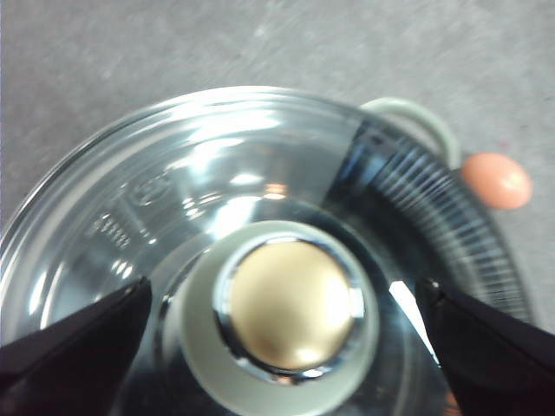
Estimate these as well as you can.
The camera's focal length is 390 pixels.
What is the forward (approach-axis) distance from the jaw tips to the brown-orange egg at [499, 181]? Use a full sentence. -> Moving straight along its axis, the tool tip reaches the level of the brown-orange egg at [499, 181] after 21.3 cm.
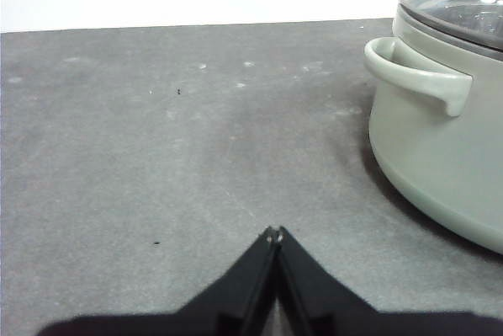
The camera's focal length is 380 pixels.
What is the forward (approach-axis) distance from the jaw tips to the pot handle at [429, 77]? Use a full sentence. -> Moving straight along its axis, the tool tip reaches the level of the pot handle at [429, 77] after 9.2 cm.
